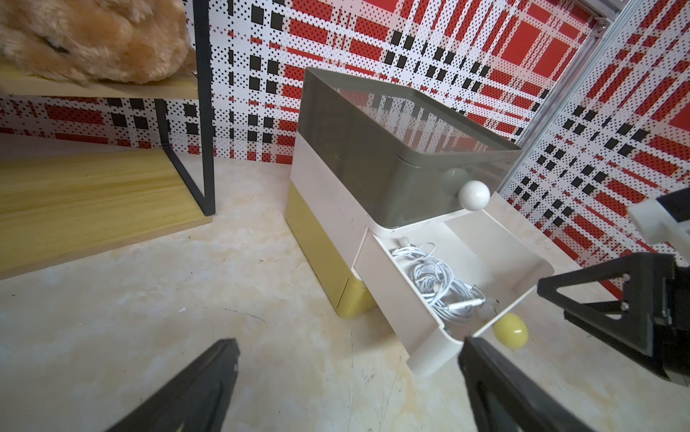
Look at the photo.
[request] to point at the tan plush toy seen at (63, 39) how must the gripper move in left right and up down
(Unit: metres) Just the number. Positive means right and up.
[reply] -0.192, +0.112
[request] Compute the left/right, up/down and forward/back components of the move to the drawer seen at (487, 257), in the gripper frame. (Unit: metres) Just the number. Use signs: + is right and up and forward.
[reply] +0.191, -0.113, +0.210
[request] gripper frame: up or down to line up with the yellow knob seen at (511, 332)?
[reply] down
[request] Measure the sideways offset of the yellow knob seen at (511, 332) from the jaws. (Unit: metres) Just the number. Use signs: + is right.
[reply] +0.148
